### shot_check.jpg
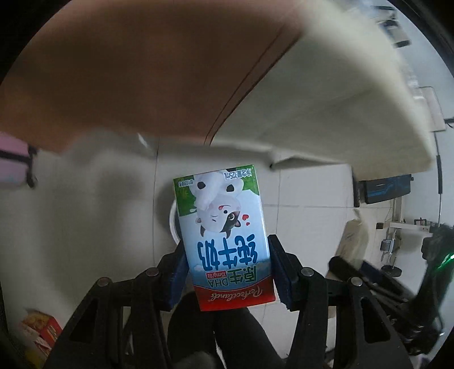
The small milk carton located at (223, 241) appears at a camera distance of 0.094 metres.
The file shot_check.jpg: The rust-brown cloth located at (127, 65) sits 0.090 metres from the camera.
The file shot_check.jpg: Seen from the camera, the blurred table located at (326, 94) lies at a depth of 0.122 metres.
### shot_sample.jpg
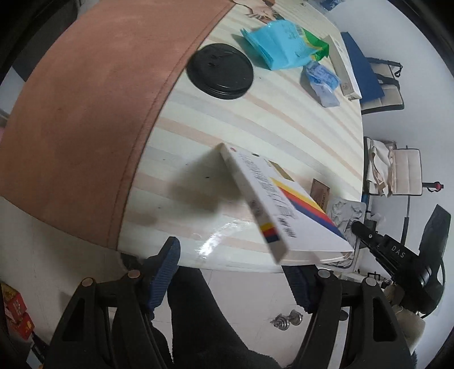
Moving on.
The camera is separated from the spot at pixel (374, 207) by 1.542 metres.
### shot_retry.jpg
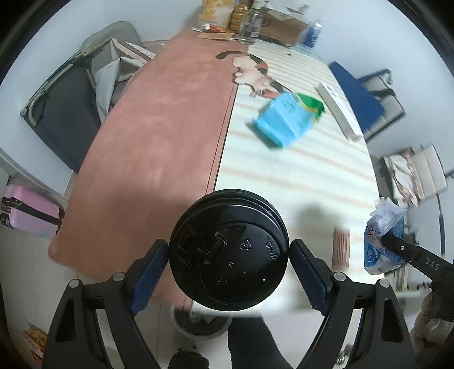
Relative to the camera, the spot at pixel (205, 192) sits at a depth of 0.341 metres.
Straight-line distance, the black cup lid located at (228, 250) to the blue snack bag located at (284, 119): 0.413 metres.
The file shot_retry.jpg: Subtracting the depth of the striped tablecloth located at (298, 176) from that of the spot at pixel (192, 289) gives -0.301 metres.
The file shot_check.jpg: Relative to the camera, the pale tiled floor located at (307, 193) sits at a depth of 0.923 metres.
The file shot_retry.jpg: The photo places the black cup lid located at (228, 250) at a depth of 0.094 metres.
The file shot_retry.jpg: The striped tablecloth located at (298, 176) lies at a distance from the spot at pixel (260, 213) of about 0.341 metres.
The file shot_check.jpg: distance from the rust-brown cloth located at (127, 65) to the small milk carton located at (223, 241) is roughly 0.146 metres
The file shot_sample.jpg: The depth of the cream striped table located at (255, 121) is 0.247 metres.
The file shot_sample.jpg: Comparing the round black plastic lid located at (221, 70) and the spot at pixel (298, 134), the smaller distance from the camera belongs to the round black plastic lid located at (221, 70).
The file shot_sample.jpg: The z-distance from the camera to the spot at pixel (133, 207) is 0.179 metres.
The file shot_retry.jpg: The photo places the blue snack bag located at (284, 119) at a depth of 0.411 metres.
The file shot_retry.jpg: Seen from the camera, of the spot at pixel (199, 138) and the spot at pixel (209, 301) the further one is the spot at pixel (199, 138).
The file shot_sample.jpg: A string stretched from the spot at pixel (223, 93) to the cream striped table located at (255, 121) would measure 0.064 metres.
